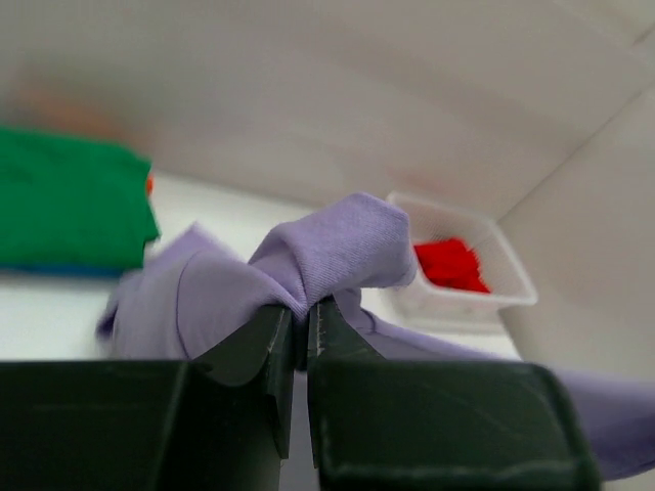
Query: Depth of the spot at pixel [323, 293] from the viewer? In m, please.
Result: 0.126 m
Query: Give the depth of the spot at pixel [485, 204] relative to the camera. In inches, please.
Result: 39.1 in
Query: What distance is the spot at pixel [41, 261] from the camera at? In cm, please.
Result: 50.7 cm
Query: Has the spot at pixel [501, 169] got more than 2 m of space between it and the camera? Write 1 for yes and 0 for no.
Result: 0
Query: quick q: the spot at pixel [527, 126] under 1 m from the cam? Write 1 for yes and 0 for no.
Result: 1
